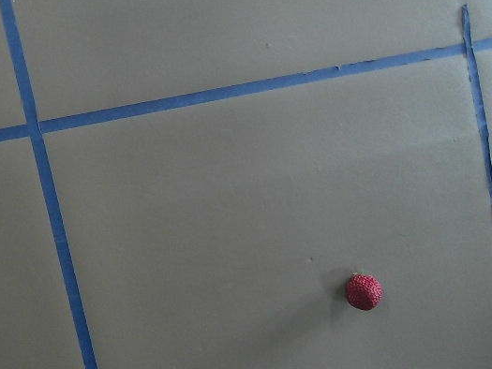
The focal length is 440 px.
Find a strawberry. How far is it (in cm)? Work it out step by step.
Position in the image: (364, 289)
Opposite edges: (356, 307), (370, 276)
Apparent size = sqrt((370 - 356)^2 + (307 - 276)^2) = 34 px
Actual size: about 3.0 cm
Depth = focal length * actual size / apparent size = 440 * 3.0 / 34 = 38.8 cm
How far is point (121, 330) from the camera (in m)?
0.363
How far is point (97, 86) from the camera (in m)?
0.355
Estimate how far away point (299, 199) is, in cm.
38.4
